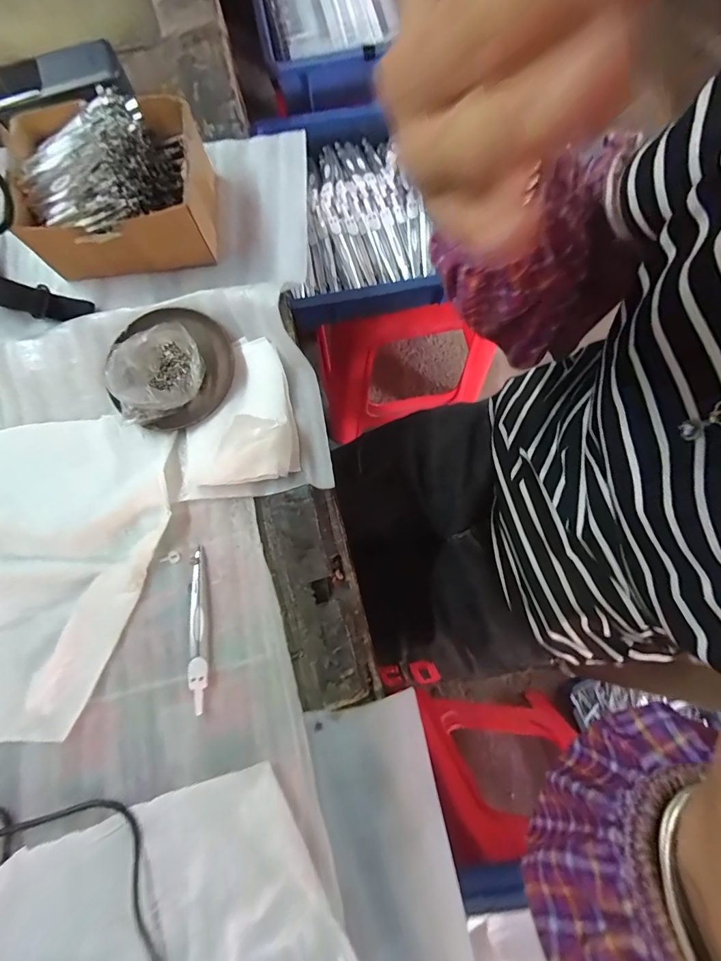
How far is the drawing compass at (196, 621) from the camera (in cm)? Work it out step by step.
Edges: (198, 547), (198, 716)
Physical size ~ 14.2 cm
Size in pixels = 716 - 547 = 169 px
Focal length ~ 400 px
Distance from the camera = focal length * physical size / size in pixels = 400 * 14.2 / 169 = 33.6 cm
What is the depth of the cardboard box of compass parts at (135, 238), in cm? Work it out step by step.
Edges: (9, 187), (217, 187)
Physical size ~ 19.3 cm
Size in pixels = 217 - 9 = 208 px
Distance from the camera = focal length * physical size / size in pixels = 400 * 19.3 / 208 = 37.1 cm
